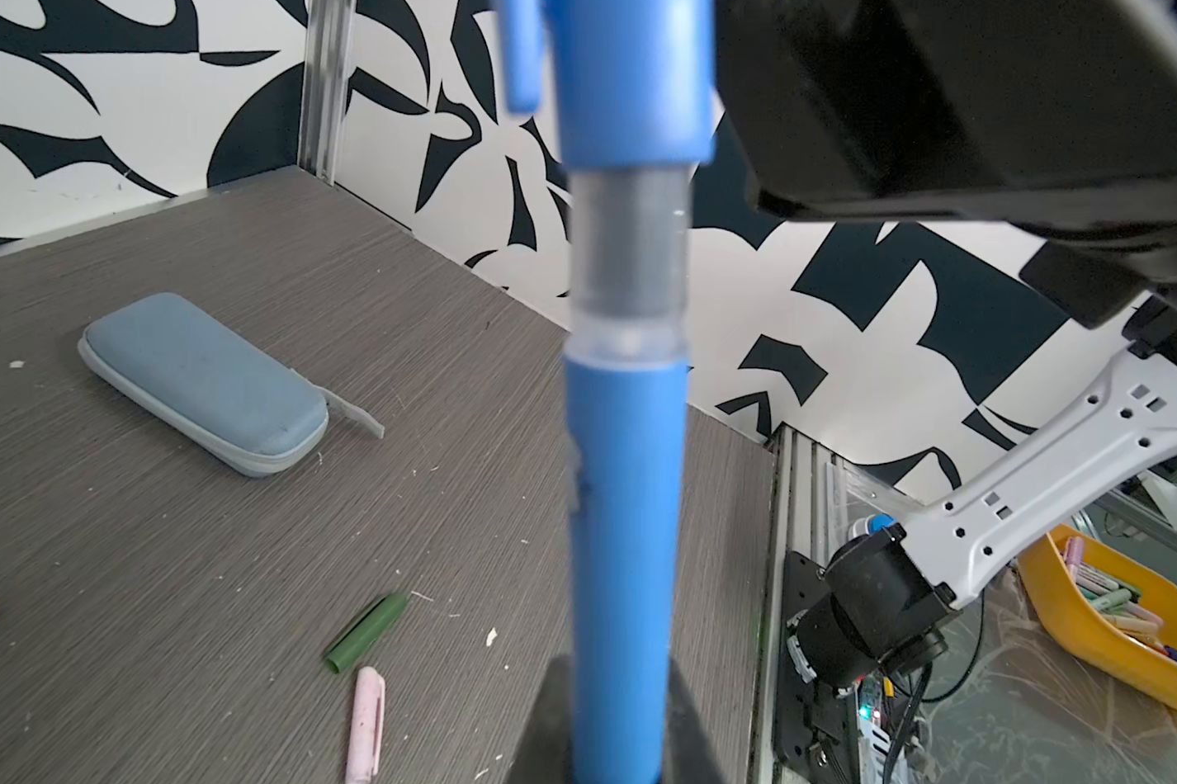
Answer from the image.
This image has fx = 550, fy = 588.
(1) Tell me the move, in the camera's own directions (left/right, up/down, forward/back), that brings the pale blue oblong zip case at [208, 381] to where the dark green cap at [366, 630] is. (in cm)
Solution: right: 13.7, down: 15.1 and back: 4.6
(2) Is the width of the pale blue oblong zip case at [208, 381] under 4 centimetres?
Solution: no
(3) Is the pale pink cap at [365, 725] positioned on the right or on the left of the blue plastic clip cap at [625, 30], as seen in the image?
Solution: left
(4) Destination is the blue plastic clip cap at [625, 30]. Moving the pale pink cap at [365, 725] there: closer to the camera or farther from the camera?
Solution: closer
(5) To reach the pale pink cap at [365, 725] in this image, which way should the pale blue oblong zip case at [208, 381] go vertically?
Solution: down
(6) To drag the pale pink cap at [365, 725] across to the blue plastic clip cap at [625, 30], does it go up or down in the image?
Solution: up
